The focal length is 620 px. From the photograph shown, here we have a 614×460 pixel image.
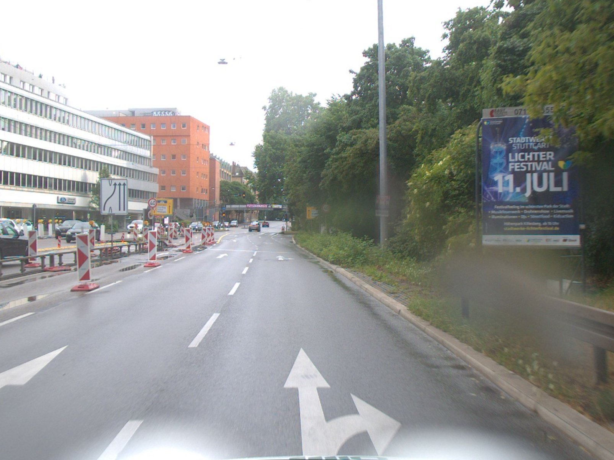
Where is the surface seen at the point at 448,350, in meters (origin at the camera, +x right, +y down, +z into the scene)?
(1.77, 1.44, 7.78)

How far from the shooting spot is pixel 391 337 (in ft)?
28.3

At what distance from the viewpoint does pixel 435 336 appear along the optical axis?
8.82m

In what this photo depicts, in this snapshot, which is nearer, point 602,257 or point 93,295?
point 93,295

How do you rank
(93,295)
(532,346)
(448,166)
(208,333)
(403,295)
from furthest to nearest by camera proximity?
(448,166) > (93,295) > (403,295) > (208,333) > (532,346)

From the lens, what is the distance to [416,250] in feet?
78.4

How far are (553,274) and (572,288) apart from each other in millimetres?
2888

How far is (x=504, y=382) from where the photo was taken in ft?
19.9

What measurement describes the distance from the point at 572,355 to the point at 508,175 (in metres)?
6.42

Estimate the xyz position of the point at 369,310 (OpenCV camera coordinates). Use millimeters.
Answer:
(1168, 1421, 11521)

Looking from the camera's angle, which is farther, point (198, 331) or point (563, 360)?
point (198, 331)

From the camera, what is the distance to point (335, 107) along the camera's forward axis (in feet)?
158

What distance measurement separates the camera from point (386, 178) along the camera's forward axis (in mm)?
31072

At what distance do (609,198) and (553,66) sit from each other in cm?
934

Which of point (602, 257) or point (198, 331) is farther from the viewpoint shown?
point (602, 257)

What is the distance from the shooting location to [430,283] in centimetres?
1493

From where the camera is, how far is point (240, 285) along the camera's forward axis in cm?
1605

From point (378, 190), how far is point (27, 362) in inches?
983

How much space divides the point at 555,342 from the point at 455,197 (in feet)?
41.2

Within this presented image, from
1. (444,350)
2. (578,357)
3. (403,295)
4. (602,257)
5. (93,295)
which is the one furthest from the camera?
(602,257)

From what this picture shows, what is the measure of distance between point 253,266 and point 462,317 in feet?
47.5

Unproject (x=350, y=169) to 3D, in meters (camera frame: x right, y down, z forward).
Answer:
(2.10, -2.81, 30.04)

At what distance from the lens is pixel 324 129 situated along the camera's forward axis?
47.4 metres
